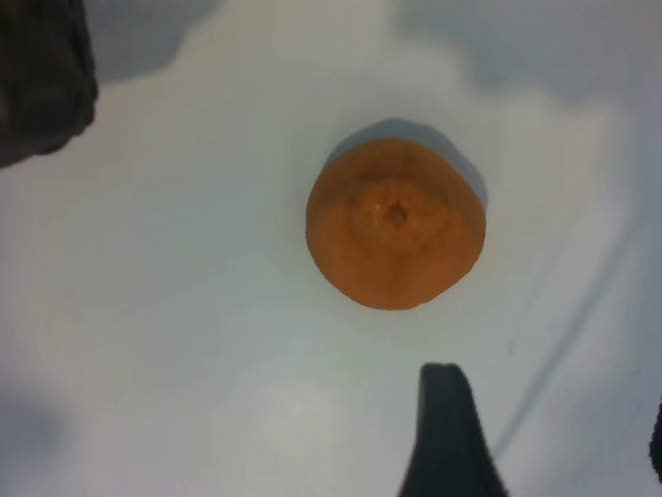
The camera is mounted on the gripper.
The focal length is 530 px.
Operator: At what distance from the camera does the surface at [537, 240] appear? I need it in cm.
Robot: It's roughly 31.9 centimeters from the lens.
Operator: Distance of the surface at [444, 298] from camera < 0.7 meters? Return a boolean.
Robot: True
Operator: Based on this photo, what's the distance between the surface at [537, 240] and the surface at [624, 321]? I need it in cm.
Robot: It comes to 7.1 centimeters.
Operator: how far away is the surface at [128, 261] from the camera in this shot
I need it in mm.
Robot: It's 336 millimeters away.
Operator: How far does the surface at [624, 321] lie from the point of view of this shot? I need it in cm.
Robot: Close to 32.0 centimeters.
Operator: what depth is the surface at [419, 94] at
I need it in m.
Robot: 0.317 meters or so.
